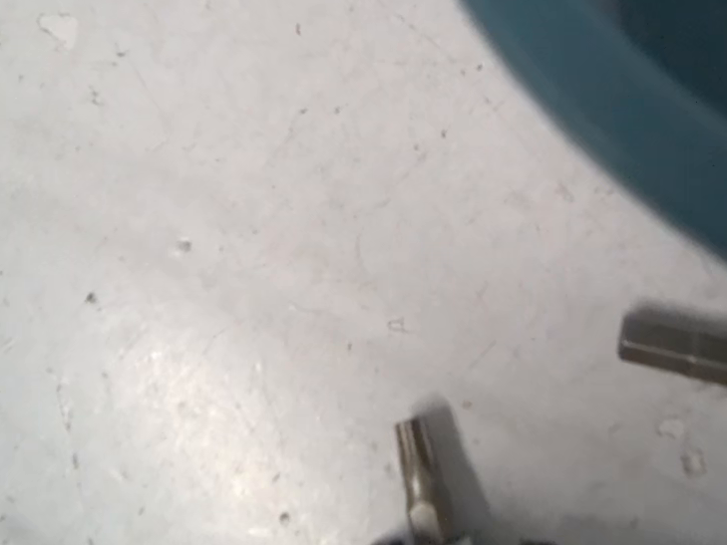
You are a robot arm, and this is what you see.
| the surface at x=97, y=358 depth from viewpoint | 125 mm |
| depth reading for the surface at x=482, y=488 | 103 mm |
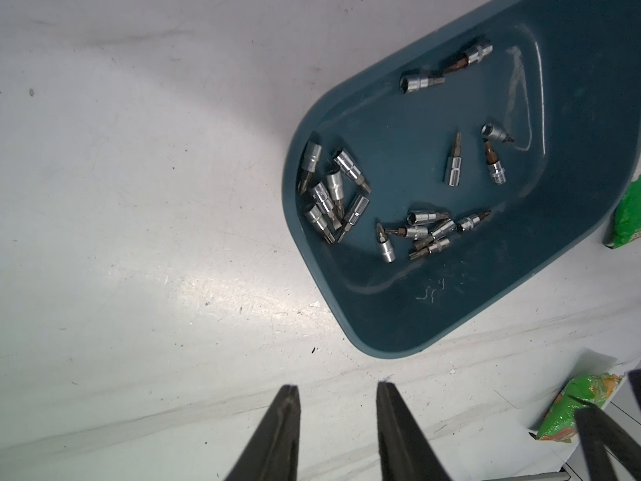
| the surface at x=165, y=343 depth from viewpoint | 200 mm |
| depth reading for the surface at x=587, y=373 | 462 mm |
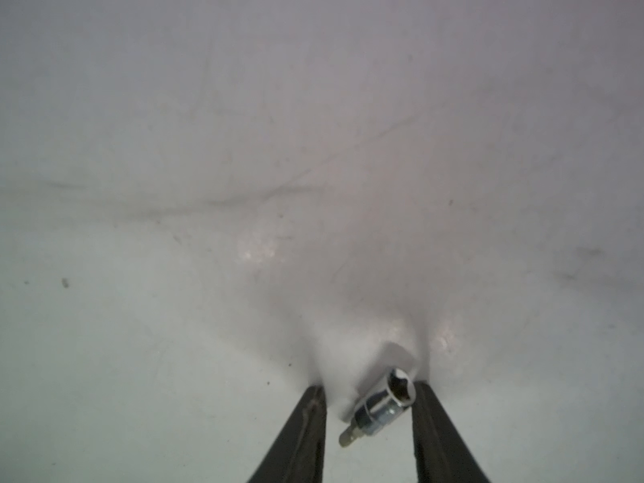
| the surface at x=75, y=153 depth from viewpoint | 69 mm |
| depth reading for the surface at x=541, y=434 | 92 mm |
